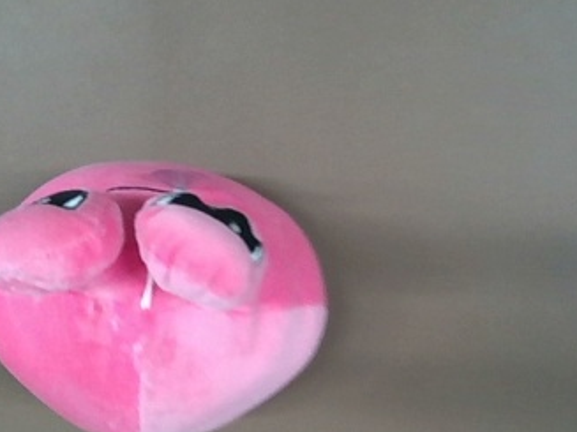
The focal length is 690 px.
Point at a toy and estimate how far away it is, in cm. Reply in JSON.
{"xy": [149, 295], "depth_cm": 29.6}
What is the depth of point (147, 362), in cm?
30.5
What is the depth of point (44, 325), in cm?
31.6
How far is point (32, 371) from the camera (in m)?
0.341
